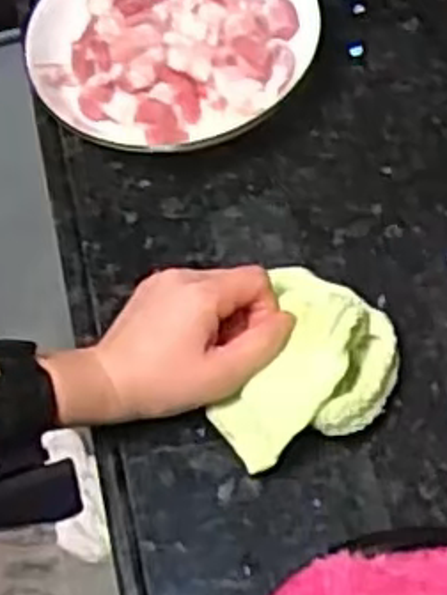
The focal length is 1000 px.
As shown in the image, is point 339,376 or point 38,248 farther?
point 38,248

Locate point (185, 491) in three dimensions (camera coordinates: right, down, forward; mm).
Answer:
(-20, 106, 553)

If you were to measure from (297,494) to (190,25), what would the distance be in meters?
0.33

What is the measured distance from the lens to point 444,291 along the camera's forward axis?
1.921ft

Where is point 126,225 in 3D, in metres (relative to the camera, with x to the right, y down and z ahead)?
(-0.060, -0.045, 0.635)

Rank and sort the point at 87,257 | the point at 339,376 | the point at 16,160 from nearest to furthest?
the point at 339,376
the point at 87,257
the point at 16,160

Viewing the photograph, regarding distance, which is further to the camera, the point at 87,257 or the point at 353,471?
the point at 87,257

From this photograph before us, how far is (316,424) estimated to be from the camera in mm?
522

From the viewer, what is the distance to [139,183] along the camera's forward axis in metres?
0.65

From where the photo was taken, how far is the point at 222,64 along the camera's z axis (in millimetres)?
649

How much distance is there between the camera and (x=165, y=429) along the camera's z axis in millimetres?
569

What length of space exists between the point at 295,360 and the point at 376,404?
5.0cm

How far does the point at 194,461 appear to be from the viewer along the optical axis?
1.835 ft

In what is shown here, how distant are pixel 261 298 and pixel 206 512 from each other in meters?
0.12

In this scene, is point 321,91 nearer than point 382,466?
No

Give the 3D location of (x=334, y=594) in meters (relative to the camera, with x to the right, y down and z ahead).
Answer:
(0.045, 0.121, 0.407)

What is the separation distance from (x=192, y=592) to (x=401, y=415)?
0.481 ft

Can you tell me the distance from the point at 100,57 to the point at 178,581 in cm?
34.0

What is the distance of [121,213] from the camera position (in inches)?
25.06

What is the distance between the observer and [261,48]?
65.7 cm

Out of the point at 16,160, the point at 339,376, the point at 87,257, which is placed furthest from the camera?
the point at 16,160

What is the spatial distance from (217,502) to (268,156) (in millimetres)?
230

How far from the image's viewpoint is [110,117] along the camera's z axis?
2.140 feet
